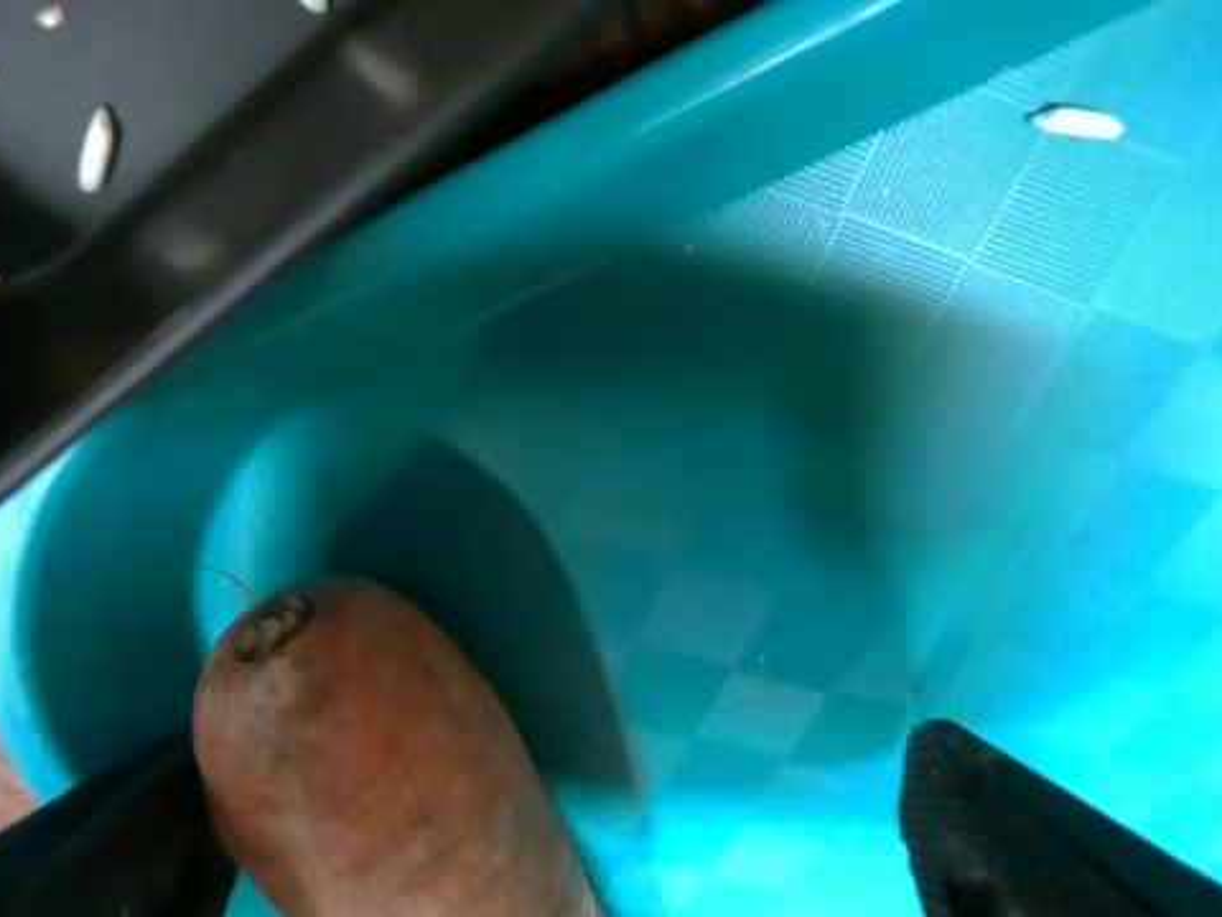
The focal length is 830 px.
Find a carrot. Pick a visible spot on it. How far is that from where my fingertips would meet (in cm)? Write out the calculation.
Where the fingertips would meet: at (574, 753), depth ~ 9.5 cm
Carrot: at (385, 816), depth ~ 7.5 cm
Forward = object depth - fingertip depth = 7.5 - 9.5 = -2.0 cm
Right of the fingertips ~ -1.7 cm
Down from the fingertips ~ -0.1 cm
Straight-line distance = sqrt(forward**2 + right**2 + down**2) = sqrt((-2.0)**2 + (-1.7)**2 + (-0.1)**2) = 2.6 cm
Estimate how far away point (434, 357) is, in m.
0.078
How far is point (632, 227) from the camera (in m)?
0.070
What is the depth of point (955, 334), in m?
0.078
